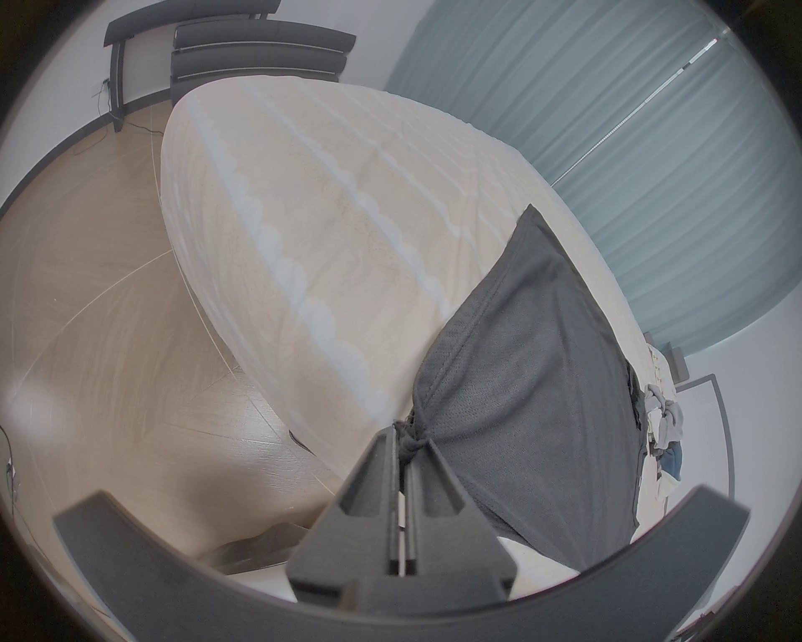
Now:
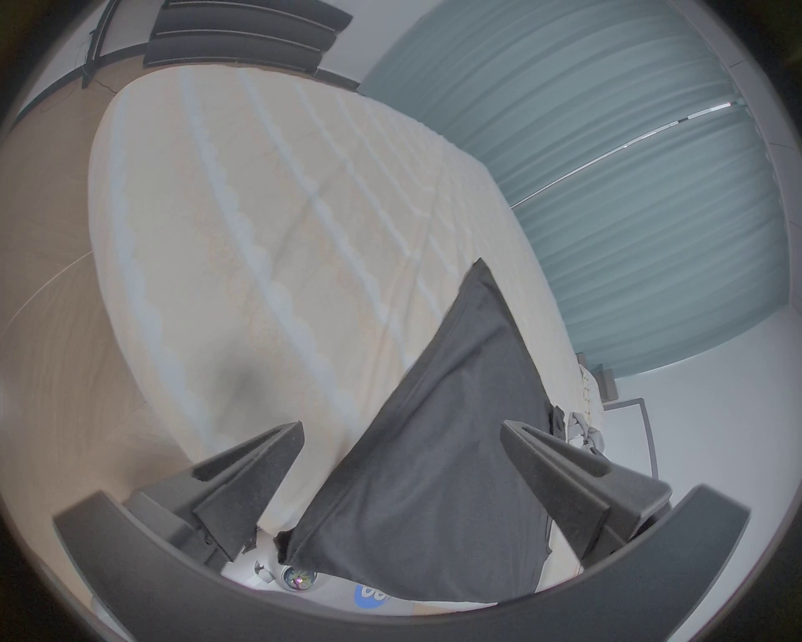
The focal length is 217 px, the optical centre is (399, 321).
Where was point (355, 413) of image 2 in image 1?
[445, 297]
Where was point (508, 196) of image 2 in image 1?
[544, 175]
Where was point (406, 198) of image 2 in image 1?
[452, 160]
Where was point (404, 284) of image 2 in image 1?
[467, 212]
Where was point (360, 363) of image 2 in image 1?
[443, 258]
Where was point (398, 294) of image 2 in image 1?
[464, 218]
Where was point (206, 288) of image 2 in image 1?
[305, 188]
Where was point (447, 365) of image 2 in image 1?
[522, 280]
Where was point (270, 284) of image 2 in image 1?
[358, 192]
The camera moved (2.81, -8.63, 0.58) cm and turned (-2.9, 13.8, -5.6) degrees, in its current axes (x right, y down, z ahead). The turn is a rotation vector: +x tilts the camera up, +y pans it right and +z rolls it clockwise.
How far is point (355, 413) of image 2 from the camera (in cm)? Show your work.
Same point in image 1: (445, 297)
Lens distortion: small
Corrected for the turn = (445, 297) rotated by (2.9, -13.8, 5.6) degrees = (395, 288)
Parallax in y = 288 − 413 = -125 px
Pixels from centre = 288 − 321 = -33 px
Depth = (focal length × move down − pixels from centre × move ahead) / parallax = (217 × (-8.63) − (-33) × 0.58) / (-125) = (-1872.71 − (-19.14)) / (-125) = -1853.57 / (-125) = 14.8 cm
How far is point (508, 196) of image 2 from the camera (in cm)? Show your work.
Same point in image 1: (544, 175)
Lens distortion: too large to triangulate
Estimated depth ≈ 125.5 cm
